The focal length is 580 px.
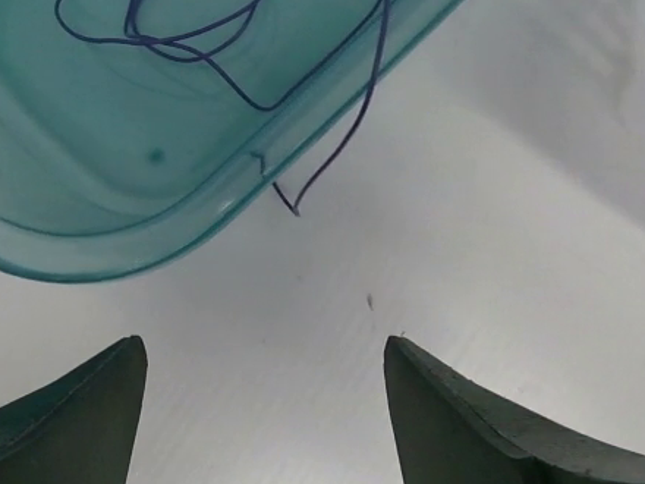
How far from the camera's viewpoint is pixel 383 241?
263 mm

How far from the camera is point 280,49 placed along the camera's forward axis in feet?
0.884

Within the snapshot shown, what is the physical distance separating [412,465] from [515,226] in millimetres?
164

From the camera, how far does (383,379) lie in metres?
0.258

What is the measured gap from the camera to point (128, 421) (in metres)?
0.126

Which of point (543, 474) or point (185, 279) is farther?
point (185, 279)

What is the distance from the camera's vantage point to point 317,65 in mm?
267

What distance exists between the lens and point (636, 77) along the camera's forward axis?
10.39 inches

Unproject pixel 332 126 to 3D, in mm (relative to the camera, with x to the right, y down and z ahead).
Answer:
(4, -51, 262)

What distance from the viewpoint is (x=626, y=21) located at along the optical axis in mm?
266

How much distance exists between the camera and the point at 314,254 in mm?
263

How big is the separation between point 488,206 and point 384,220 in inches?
1.80

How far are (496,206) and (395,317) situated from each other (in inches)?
2.61

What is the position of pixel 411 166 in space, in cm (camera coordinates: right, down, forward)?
(3.9, -3.3, 26.5)

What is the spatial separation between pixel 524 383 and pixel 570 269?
0.054 metres

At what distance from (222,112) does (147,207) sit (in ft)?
0.184

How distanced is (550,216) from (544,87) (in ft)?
0.186

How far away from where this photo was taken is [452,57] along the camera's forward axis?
269mm

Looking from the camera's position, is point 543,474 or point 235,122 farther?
point 235,122

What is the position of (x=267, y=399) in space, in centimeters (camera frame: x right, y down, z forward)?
(-2.5, 7.2, 25.8)
